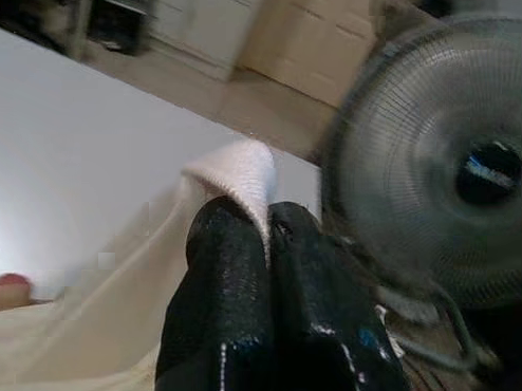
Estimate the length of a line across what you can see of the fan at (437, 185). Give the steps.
Actual size ≈ 49.1 cm
Opposite edges: (437, 24), (437, 289)
Apparent size = 289 - 24 = 265 px
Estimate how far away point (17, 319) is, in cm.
23.4
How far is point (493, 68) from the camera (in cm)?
65.8
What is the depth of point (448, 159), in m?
0.709
